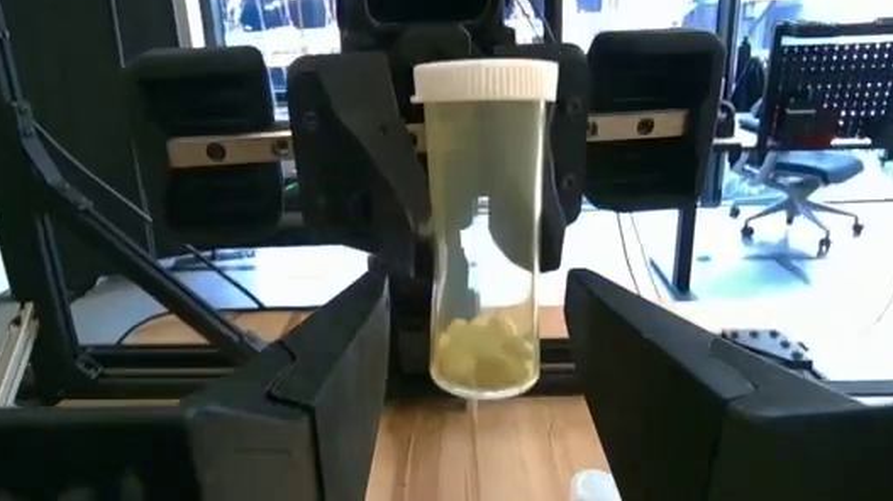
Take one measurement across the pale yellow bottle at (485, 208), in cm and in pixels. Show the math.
Actual size: about 6.0 cm
Edges: (485, 60), (485, 398)
Apparent size = 398 - 60 = 338 px
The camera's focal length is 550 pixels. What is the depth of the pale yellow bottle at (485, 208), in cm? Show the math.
Depth = focal length * actual size / apparent size = 550 * 6.0 / 338 = 9.8 cm
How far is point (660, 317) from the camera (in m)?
0.08
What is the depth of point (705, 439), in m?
0.06
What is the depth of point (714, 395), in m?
0.06
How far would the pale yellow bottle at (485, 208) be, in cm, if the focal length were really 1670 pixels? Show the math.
Depth = focal length * actual size / apparent size = 1670 * 6.0 / 338 = 29.6 cm
